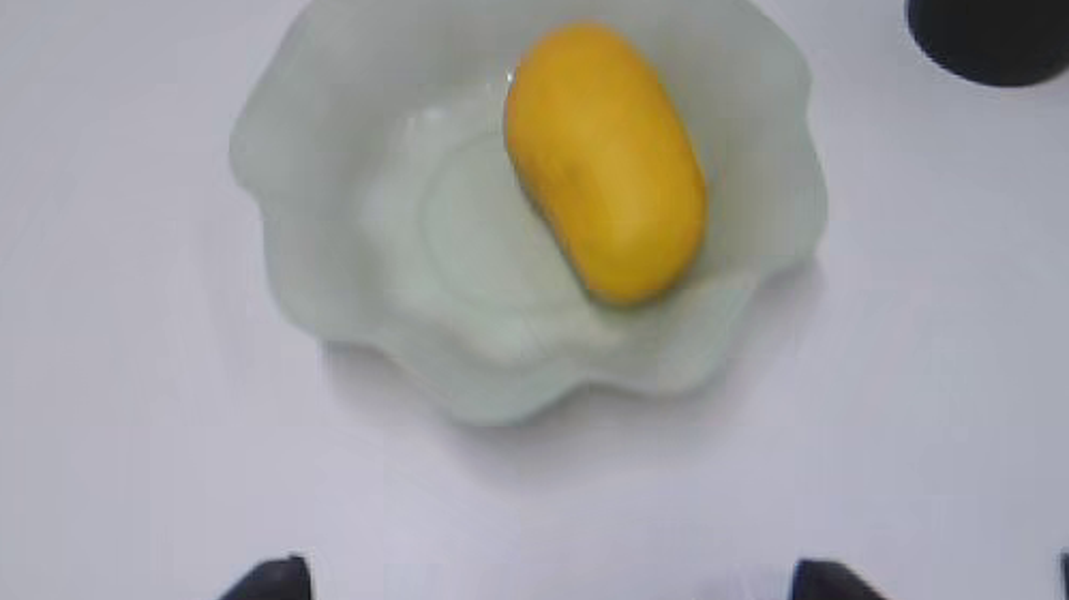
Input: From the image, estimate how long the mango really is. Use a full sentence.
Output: Taking its longest dimension, the mango measures about 10.4cm.
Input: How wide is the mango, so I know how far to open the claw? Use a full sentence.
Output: The real width of the mango is roughly 5.9cm.
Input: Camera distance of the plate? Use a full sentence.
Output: The plate appears at a camera distance of 41.4cm.
